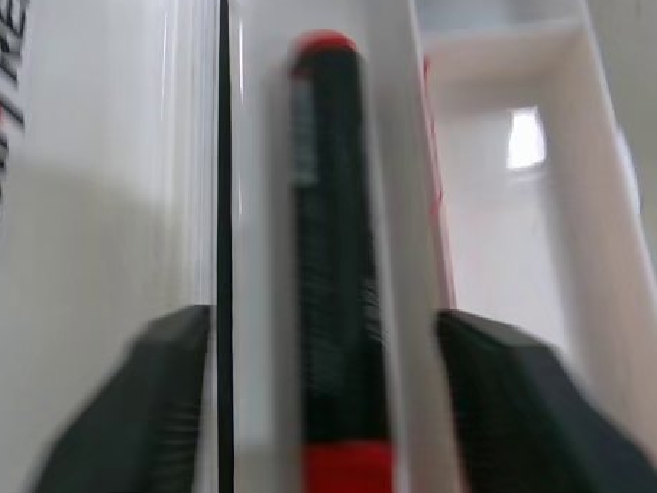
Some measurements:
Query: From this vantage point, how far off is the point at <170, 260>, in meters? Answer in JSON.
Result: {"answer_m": 0.120}
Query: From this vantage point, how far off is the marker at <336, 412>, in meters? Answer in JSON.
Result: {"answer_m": 0.106}
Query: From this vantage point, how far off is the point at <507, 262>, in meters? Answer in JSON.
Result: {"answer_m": 0.131}
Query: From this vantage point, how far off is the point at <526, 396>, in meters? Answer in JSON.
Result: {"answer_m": 0.072}
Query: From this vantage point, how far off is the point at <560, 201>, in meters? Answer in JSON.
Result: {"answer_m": 0.135}
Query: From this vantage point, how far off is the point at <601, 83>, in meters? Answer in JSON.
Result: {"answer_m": 0.133}
